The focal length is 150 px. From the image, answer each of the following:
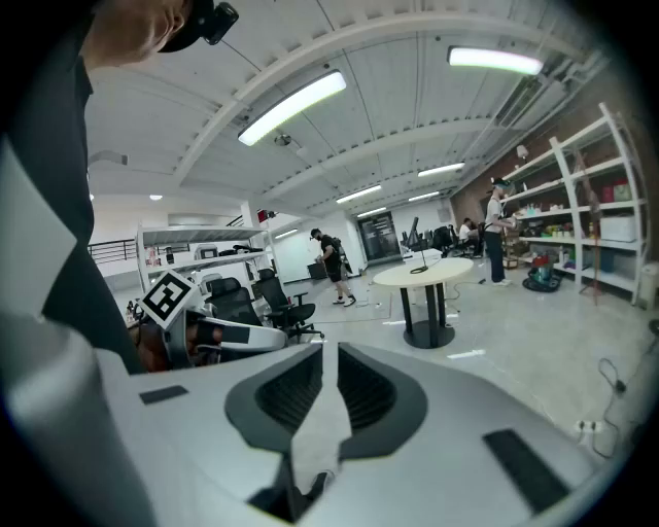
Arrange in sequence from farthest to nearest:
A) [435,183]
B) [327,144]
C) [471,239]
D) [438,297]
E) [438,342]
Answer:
[435,183], [471,239], [327,144], [438,297], [438,342]

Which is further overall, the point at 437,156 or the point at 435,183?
the point at 435,183

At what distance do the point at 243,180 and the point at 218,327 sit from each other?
3315 millimetres

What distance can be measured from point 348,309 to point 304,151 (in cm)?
274.7

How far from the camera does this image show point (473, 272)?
9.064ft

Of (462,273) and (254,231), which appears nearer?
(462,273)

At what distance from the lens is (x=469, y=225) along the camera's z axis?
3.890m

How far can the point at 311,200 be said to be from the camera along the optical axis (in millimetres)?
4517

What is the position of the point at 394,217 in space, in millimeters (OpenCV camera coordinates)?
(2529, -1986, 5709)

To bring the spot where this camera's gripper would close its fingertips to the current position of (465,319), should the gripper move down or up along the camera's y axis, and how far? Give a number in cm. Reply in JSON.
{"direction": "down", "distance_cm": 55.2}

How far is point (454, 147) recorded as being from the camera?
246.6 cm

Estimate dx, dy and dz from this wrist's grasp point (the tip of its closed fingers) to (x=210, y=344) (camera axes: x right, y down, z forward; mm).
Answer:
(-134, 37, 36)

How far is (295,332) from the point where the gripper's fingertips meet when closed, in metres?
2.327

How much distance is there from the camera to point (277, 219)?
18.123ft

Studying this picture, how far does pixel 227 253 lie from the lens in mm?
2059

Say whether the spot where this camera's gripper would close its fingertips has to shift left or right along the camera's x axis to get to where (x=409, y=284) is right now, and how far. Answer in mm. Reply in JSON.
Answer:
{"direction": "right", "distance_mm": 583}

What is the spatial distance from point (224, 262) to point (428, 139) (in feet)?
14.364

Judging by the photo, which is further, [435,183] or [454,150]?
[435,183]

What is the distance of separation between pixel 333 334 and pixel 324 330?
215 millimetres

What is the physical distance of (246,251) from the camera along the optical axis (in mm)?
2315

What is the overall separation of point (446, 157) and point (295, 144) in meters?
3.807

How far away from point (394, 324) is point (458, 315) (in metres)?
0.831

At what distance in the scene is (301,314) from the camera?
6.644 ft

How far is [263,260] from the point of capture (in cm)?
291.2

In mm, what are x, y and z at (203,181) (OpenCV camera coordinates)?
(-2244, -1514, 2045)

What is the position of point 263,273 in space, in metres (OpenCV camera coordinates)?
(-0.961, 0.080, 2.073)

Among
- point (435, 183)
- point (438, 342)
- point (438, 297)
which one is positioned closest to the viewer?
point (438, 342)
